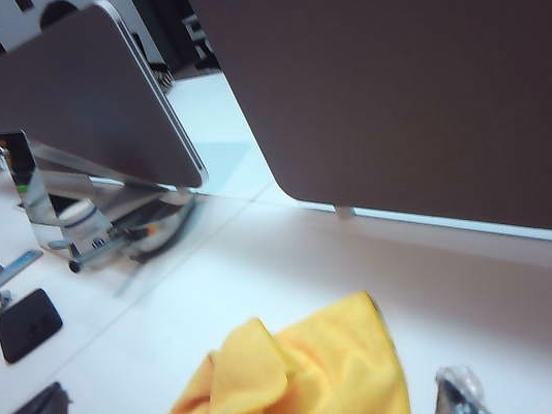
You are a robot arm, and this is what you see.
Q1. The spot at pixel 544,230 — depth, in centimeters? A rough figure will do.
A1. roughly 44 cm

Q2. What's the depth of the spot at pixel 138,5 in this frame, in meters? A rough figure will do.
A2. roughly 4.42 m

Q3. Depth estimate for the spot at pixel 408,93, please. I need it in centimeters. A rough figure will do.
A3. roughly 42 cm

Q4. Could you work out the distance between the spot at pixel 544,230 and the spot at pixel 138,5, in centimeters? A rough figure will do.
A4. roughly 466 cm

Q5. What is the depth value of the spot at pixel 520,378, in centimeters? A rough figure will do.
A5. roughly 34 cm

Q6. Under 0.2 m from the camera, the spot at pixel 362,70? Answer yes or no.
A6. no

